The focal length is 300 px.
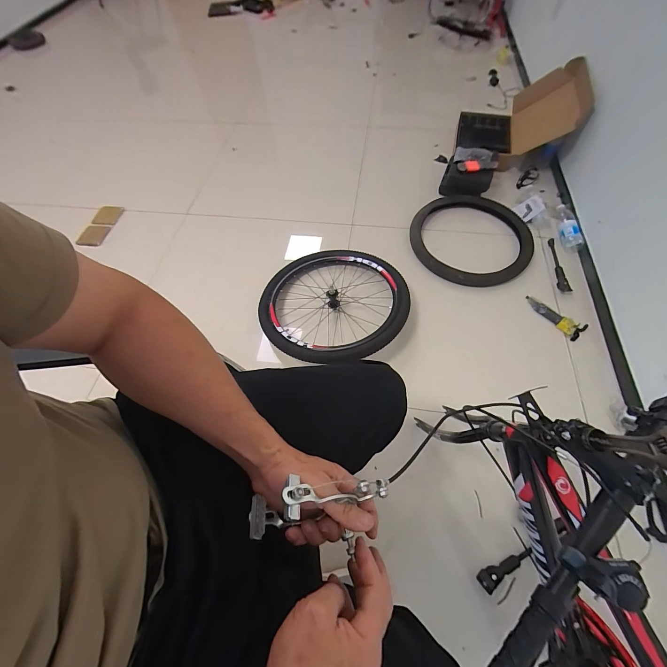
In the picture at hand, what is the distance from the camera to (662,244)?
831 millimetres

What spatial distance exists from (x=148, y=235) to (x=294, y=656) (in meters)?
1.82

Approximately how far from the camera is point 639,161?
3.176ft

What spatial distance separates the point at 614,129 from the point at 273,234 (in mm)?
1393

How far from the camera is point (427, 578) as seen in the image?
0.77 meters

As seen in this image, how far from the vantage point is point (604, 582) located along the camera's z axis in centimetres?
30.0

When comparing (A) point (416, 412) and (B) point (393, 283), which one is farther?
(B) point (393, 283)

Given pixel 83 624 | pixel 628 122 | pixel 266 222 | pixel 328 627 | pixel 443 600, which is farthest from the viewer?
pixel 266 222

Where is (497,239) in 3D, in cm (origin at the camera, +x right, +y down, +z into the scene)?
(63.9, -36.6, 116.5)

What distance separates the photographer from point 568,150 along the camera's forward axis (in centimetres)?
122.4

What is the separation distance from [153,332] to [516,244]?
127.4cm

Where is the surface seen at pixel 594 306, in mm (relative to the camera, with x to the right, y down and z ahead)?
(894, -91, 1024)

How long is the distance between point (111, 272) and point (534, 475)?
0.66 meters

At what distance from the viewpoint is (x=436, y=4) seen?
177.7 cm

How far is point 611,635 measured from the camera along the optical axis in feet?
1.81

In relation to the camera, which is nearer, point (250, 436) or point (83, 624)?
point (83, 624)

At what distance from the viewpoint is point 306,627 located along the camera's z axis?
246 mm

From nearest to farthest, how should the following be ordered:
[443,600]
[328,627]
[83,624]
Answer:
[83,624]
[328,627]
[443,600]

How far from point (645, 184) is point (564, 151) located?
0.41 m

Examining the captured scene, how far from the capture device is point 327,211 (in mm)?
1419

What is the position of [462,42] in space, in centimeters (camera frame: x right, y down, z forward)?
(73.1, -164.6, 169.1)

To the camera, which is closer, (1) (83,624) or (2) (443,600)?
(1) (83,624)

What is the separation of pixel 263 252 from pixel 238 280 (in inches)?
10.10
